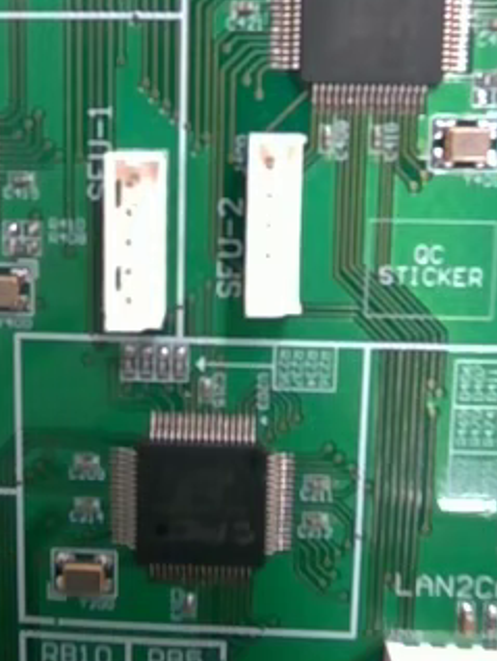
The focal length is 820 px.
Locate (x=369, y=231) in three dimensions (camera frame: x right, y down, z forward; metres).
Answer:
(0.008, -0.007, 0.059)

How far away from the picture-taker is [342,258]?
59 mm

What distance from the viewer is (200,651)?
6.7cm

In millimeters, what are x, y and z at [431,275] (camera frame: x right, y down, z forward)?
(13, -4, 60)

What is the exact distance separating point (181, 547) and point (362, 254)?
0.026m

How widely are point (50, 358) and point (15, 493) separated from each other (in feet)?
0.037

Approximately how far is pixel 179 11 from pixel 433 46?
0.057 ft

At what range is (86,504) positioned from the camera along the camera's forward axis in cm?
6.3

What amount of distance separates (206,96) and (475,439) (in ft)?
0.104

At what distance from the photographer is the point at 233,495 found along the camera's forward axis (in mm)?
63

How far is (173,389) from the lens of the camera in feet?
0.201

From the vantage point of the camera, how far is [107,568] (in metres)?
0.065

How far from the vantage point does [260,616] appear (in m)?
0.066

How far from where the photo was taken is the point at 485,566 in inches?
2.57

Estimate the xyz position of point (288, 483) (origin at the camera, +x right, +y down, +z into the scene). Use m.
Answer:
(0.003, 0.011, 0.063)

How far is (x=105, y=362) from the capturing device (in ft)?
0.199

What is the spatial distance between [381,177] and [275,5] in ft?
0.046

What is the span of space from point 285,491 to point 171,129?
1.11 inches
